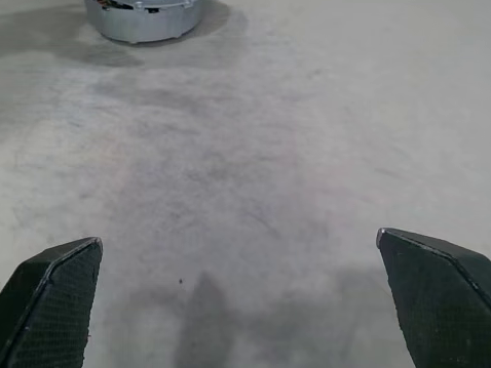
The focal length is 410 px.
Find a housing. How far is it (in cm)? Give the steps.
Position in the image: (151, 1)
Edge pixels: (85, 7), (204, 7)
Span in pixels = 204 - 85 = 119 px
True span ~ 8.8 cm
Depth = focal length * true span / span in pixels = 410 * 8.8 / 119 = 30.3 cm
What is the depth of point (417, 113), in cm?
23.6
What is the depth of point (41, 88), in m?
0.258
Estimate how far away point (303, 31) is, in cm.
30.1
